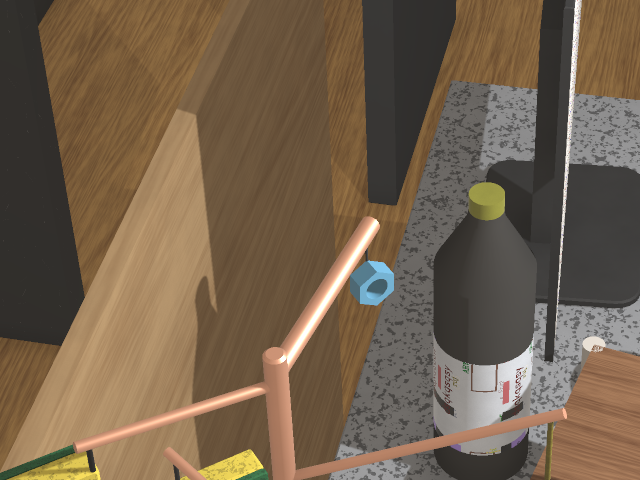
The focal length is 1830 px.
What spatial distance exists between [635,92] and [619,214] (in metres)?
1.585

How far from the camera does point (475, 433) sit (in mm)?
1111

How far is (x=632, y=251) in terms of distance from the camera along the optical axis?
1893 millimetres

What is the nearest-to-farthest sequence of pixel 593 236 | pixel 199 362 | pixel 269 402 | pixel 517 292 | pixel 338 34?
pixel 269 402 → pixel 517 292 → pixel 199 362 → pixel 593 236 → pixel 338 34

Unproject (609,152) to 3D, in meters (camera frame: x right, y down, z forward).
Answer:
(0.322, -0.097, 2.033)

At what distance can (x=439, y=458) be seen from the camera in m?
1.689

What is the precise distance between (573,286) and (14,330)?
139.2 centimetres

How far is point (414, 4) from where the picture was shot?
10.401 ft

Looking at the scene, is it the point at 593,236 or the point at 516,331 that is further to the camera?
the point at 593,236

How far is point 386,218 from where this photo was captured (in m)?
3.229

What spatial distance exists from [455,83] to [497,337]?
64.7 cm

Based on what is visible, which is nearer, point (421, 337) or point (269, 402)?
point (269, 402)

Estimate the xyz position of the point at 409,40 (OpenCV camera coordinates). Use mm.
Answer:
(155, -346, 3166)

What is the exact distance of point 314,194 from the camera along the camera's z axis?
2.216m

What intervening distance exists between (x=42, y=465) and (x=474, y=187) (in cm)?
54.7

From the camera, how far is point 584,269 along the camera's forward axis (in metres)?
1.875

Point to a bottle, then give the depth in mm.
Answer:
(483, 338), 1553 mm

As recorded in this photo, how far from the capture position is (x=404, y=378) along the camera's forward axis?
1782 millimetres
